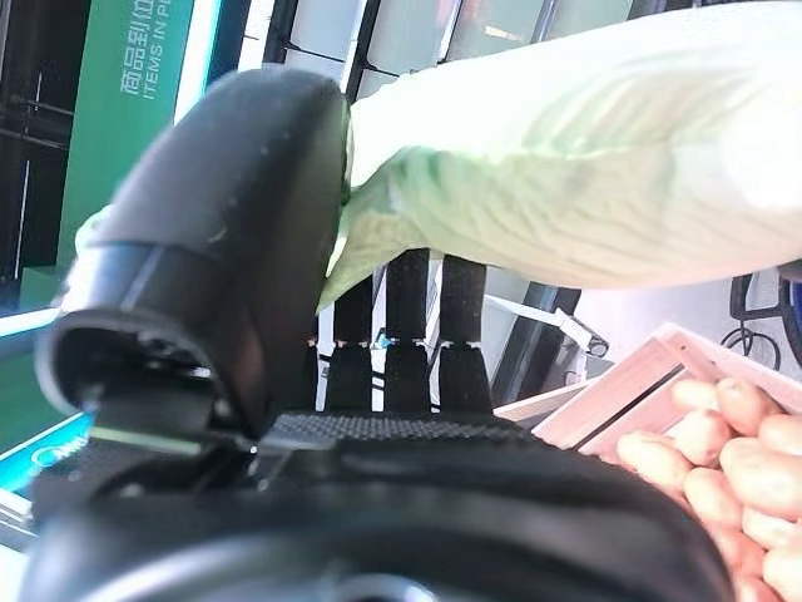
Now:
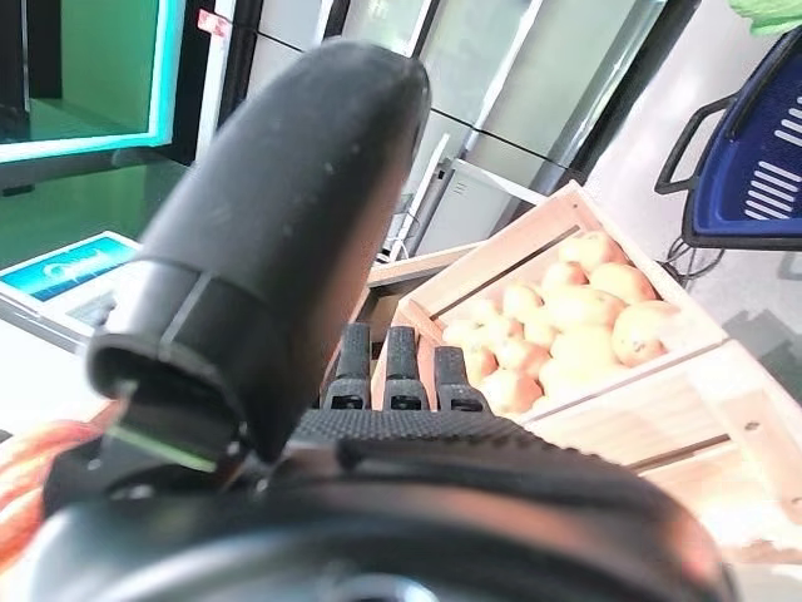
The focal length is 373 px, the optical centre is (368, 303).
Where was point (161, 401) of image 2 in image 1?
on the gripper
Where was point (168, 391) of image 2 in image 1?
on the gripper
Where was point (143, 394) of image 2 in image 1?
on the gripper
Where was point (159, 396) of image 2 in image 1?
on the gripper
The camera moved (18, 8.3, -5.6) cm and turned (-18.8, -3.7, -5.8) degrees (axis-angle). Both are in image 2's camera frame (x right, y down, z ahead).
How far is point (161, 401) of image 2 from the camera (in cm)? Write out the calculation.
In image 1: it moves with the camera, so can't triangulate
Estimated depth ~ 5.3 cm
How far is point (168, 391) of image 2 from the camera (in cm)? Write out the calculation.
In image 1: it moves with the camera, so can't triangulate
Estimated depth ~ 5.3 cm
